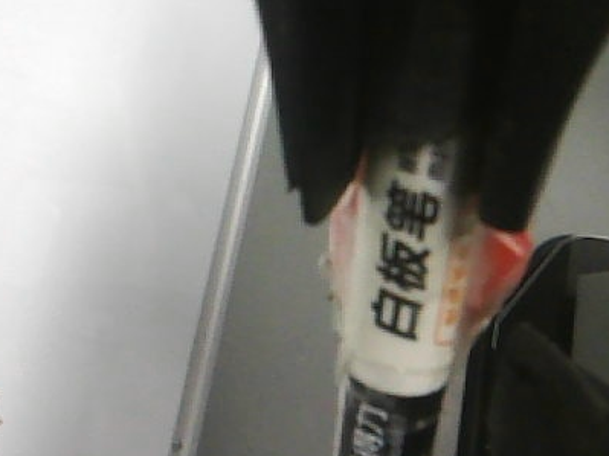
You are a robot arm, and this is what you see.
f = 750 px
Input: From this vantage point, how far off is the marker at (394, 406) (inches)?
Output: The camera is 4.0 inches from the marker at (394, 406).
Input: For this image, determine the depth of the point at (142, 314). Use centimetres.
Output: That's 35.6 centimetres.
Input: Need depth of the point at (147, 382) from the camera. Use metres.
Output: It's 0.358 metres away.
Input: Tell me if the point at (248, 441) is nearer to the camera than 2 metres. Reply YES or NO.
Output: YES
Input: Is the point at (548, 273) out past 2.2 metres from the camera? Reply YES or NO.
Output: NO
